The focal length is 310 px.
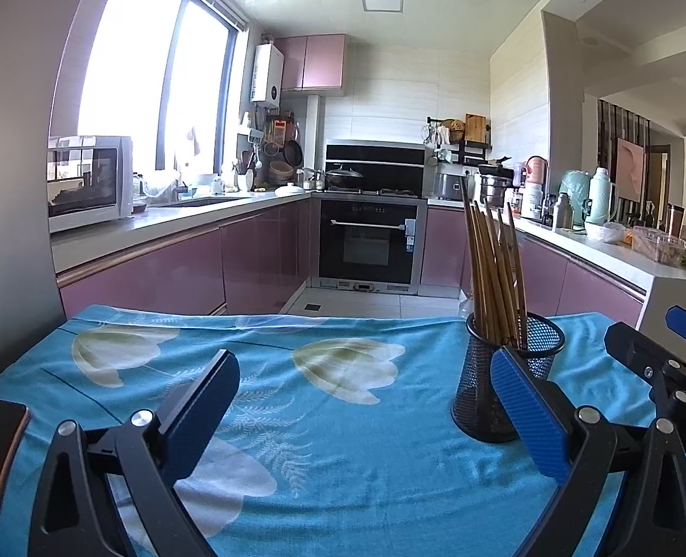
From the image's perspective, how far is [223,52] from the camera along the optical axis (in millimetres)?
1882

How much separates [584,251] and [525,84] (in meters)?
1.675

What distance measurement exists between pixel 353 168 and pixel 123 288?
7.751ft

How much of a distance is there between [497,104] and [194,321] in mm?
2922

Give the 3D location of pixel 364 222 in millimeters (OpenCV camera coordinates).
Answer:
(163, -441, 2422)

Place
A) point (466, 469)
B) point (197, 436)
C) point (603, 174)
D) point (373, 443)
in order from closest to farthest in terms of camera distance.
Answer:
point (197, 436)
point (466, 469)
point (373, 443)
point (603, 174)

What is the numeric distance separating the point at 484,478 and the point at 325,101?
310.9cm

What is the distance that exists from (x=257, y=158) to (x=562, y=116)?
2260 millimetres

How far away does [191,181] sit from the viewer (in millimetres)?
1597

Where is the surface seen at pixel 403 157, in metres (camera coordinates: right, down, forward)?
(0.536, -1.081, 2.621)

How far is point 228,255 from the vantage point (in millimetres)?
1208

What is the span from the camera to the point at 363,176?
8.678ft

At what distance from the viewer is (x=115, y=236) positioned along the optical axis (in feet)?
1.968

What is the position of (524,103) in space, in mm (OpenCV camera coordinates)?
(1288, -1251, 1706)

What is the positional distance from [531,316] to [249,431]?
0.278 meters

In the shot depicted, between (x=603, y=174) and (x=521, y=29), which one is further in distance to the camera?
(x=521, y=29)

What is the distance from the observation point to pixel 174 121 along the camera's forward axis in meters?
1.590

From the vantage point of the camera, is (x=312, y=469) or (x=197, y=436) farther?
(x=312, y=469)

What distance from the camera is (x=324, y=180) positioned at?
105.57 inches

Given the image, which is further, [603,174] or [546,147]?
[546,147]

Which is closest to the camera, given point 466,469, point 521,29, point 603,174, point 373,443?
point 466,469

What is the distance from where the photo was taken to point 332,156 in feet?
8.906

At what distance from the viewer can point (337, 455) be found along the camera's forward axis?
225 millimetres
